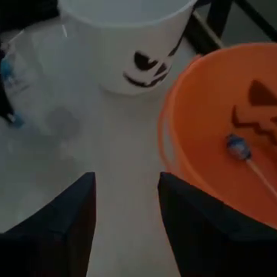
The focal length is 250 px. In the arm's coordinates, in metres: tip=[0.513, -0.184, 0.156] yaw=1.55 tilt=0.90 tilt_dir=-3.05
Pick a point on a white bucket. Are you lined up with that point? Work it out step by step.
White bucket: at (126, 38)
Going straight down, the gripper lands at: (138, 239)
Offset right in the image ≈ 0.001 m
Offset up in the image ≈ 0.159 m
Image right, in the arm's axes = (cos(yaw), sin(yaw)) = (cos(1.55), sin(1.55)) = (0.021, 1.000)
Image up, in the arm's axes = (-sin(yaw), cos(yaw)) = (-1.000, 0.021)
Move = offset right × image right + offset up × image up = 0.001 × (0.021, 1.000) + 0.159 × (-1.000, 0.021) = (-0.159, 0.004) m
Target = tip + move = (0.513, -0.184) + (-0.159, 0.004) = (0.354, -0.180) m
Distance to move = √((-0.159)² + 0.004²) = 0.159 m
Lined up (within 0.02 m)? 0.159 ≥ 0.02, so no
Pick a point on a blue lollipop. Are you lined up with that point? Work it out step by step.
Blue lollipop: at (239, 146)
Going straight down, the gripper lands at: (138, 239)
Offset right in the image ≈ 0.110 m
Offset up in the image ≈ 0.087 m
Image right, in the arm's axes = (cos(yaw), sin(yaw)) = (cos(1.55), sin(1.55)) = (0.021, 1.000)
Image up, in the arm's axes = (-sin(yaw), cos(yaw)) = (-1.000, 0.021)
Move = offset right × image right + offset up × image up = 0.110 × (0.021, 1.000) + 0.087 × (-1.000, 0.021) = (-0.085, 0.112) m
Target = tip + move = (0.513, -0.184) + (-0.085, 0.112) = (0.428, -0.072) m
Distance to move = √((-0.085)² + 0.112²) = 0.141 m
Lined up (within 0.02 m)? 0.141 ≥ 0.02, so no
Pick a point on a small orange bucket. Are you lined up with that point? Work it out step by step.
Small orange bucket: at (258, 131)
Going straight down, the gripper lands at: (138, 239)
Offset right in the image ≈ 0.129 m
Offset up in the image ≈ 0.099 m
Image right, in the arm's axes = (cos(yaw), sin(yaw)) = (cos(1.55), sin(1.55)) = (0.021, 1.000)
Image up, in the arm's axes = (-sin(yaw), cos(yaw)) = (-1.000, 0.021)
Move = offset right × image right + offset up × image up = 0.129 × (0.021, 1.000) + 0.099 × (-1.000, 0.021) = (-0.096, 0.131) m
Target = tip + move = (0.513, -0.184) + (-0.096, 0.131) = (0.417, -0.053) m
Distance to move = √((-0.096)² + 0.131²) = 0.162 m
Lined up (within 0.02 m)? 0.162 ≥ 0.02, so no
